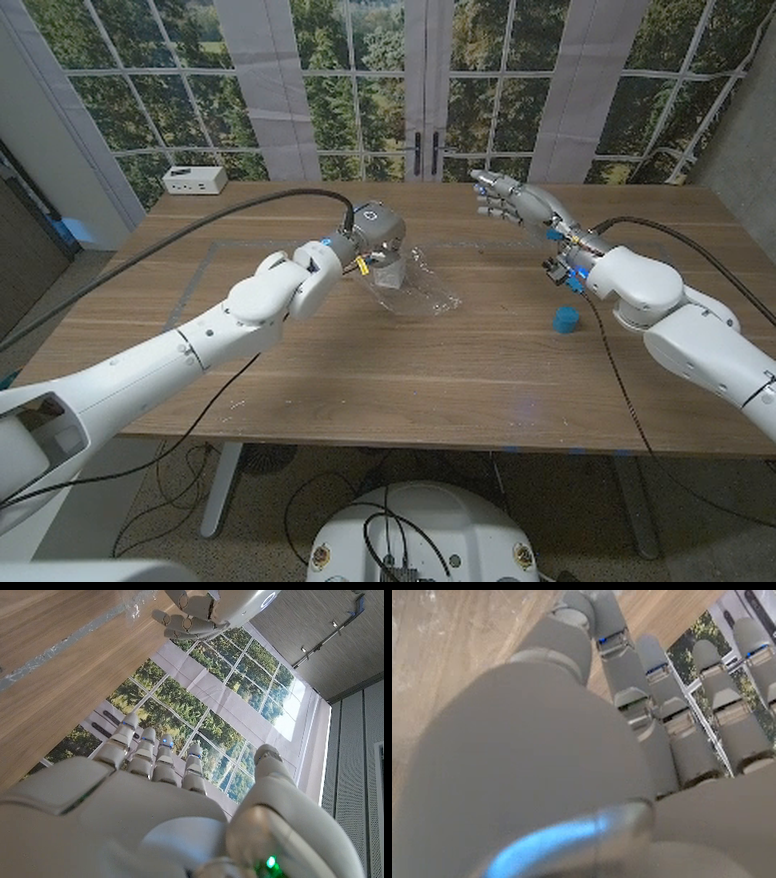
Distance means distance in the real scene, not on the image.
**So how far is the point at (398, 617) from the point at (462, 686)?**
About 109 millimeters.

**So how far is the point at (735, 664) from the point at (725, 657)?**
About 21 millimeters.

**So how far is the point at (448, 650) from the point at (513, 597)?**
About 62 millimeters.

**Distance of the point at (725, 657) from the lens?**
About 479 millimeters.

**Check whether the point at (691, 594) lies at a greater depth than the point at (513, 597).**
Yes.

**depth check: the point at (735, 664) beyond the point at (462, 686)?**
Yes.

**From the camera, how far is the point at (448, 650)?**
About 263 millimeters.

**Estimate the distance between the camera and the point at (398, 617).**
About 212 millimeters.

